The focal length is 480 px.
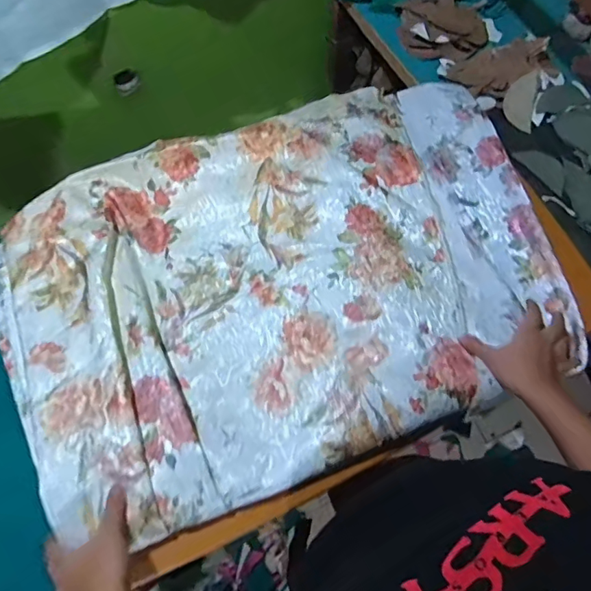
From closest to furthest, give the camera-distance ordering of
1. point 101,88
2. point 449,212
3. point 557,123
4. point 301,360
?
point 301,360, point 449,212, point 557,123, point 101,88

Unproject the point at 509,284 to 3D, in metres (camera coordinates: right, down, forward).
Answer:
(0.284, -0.016, 0.629)

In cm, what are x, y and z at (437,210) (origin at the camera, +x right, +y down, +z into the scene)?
(20.1, -12.0, 66.2)

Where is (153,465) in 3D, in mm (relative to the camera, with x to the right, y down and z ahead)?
(-154, 182, 543)

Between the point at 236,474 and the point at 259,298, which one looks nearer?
the point at 236,474

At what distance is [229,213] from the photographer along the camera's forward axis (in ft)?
2.20

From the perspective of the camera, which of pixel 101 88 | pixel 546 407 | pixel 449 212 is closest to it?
pixel 546 407

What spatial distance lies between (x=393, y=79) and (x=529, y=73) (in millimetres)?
339

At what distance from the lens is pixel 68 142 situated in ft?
3.79

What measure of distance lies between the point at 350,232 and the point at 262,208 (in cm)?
13.1

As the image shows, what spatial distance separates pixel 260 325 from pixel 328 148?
0.26m

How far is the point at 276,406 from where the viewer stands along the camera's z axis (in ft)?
1.93

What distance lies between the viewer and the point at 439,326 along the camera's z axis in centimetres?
59.7

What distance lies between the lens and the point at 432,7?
2.928ft

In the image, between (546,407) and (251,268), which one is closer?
(546,407)

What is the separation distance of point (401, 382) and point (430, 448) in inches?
31.60

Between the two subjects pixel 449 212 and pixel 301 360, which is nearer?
pixel 301 360

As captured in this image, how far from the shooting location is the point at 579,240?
0.76 meters

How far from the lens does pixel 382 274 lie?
1.970ft

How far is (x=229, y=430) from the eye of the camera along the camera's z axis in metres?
0.58

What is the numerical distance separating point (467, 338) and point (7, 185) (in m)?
1.43

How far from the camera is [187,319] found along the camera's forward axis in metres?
0.63

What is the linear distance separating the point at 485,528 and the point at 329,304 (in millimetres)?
376
